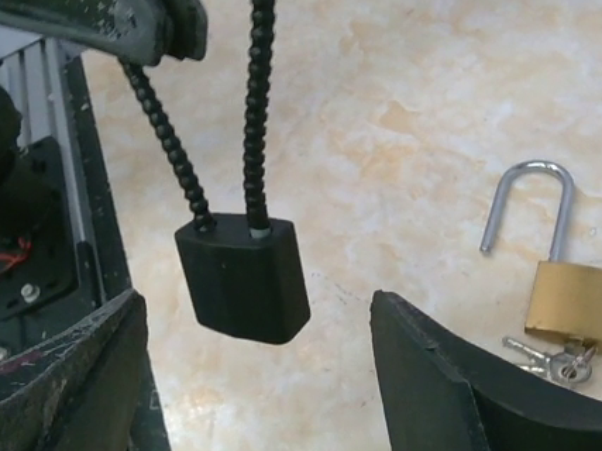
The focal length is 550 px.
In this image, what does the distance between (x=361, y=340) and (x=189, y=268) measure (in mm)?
208

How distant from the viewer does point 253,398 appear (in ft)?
1.11

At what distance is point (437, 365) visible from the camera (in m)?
0.09

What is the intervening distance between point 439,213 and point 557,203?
0.07 m

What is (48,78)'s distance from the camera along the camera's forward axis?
625 millimetres

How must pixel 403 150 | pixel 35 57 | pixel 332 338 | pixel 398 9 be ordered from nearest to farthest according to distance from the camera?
pixel 332 338
pixel 403 150
pixel 398 9
pixel 35 57

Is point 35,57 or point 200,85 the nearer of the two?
point 200,85

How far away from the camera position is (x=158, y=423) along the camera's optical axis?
13.73 inches

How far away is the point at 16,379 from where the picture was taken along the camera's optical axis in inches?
3.36

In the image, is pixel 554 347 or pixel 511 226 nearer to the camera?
pixel 554 347

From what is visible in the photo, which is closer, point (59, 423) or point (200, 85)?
point (59, 423)

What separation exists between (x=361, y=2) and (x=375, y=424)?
0.40 meters

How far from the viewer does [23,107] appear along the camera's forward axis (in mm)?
597

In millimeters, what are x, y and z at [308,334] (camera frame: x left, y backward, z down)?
(-4, -354, 70)

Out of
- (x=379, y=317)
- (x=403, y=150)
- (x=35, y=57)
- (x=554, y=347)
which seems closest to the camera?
(x=379, y=317)

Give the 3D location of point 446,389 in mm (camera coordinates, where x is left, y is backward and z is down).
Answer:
(-22, -86, 25)

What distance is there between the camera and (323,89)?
484mm

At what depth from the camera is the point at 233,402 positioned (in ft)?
1.12

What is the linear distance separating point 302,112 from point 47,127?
0.28 m

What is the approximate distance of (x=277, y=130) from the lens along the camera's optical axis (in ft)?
1.54

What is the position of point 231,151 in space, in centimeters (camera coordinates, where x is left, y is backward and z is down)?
(5.9, -47.2, -6.3)

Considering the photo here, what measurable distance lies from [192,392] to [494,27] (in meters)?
0.38

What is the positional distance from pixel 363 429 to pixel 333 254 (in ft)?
0.39
